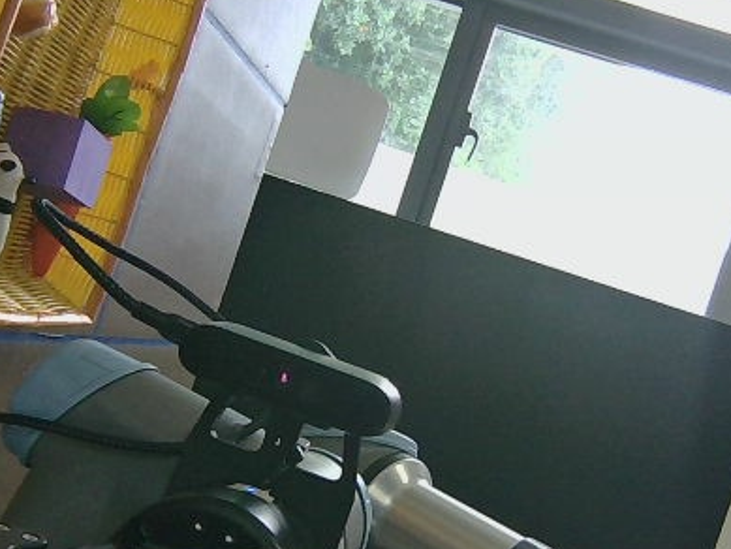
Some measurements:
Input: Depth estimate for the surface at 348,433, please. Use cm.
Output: 33.5 centimetres or so.
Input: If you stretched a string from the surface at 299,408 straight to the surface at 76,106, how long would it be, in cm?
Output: It's about 57.3 centimetres.
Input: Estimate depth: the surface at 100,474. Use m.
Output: The surface at 100,474 sits about 0.436 metres away.
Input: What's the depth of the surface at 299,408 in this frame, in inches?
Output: Approximately 13.3 inches.
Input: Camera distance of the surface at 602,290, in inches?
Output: It's 88.0 inches away.
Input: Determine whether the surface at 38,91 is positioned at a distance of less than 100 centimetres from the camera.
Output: Yep
